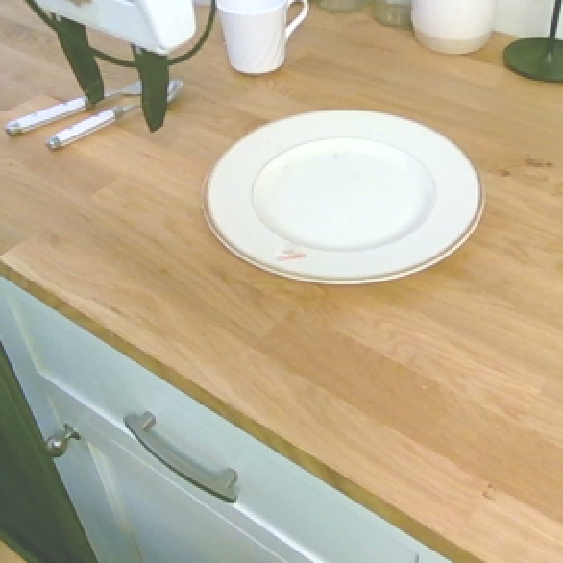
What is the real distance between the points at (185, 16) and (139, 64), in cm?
7.0
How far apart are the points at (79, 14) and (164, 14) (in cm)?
10.7
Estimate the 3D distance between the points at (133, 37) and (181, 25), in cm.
4.4
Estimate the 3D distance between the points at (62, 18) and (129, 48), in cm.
9.2
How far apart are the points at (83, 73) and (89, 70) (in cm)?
0.7
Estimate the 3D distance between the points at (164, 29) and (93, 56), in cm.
15.9
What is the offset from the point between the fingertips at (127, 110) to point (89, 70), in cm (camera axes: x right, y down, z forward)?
-3.6, -3.8, -0.3
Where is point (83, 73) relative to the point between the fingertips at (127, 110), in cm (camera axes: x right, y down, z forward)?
-4.0, -3.4, -0.7
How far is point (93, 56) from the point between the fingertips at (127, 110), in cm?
6.0
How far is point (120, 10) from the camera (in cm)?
61.2
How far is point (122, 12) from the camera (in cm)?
61.2
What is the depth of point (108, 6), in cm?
62.0
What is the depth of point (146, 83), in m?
0.660
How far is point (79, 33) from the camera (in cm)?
70.1
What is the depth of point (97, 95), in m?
0.742
